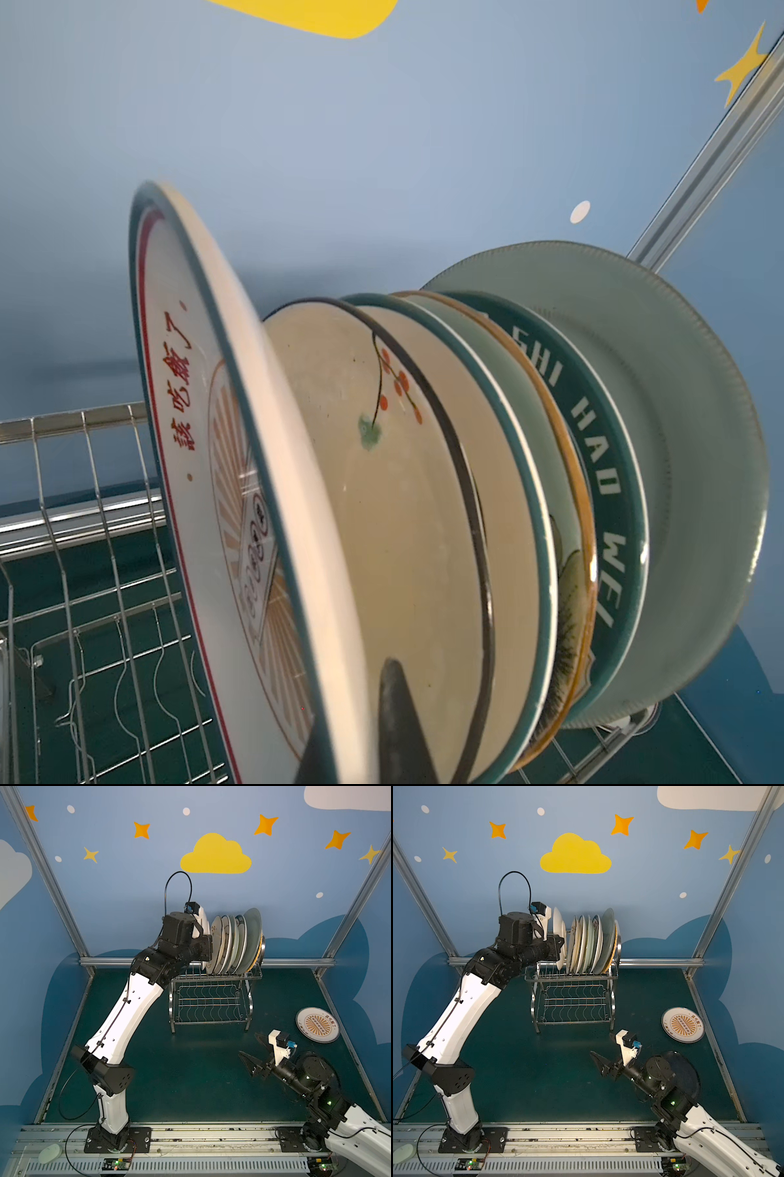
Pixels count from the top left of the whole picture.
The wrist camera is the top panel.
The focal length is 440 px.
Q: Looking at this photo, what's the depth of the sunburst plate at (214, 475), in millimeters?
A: Somewhere near 171 mm.
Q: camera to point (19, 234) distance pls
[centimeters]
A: Approximately 27.6 cm.
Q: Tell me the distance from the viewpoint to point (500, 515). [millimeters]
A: Maybe 129 mm.
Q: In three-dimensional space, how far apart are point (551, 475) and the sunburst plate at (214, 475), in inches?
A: About 4.9 in, straight-line.
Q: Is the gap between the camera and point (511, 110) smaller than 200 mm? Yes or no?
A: no
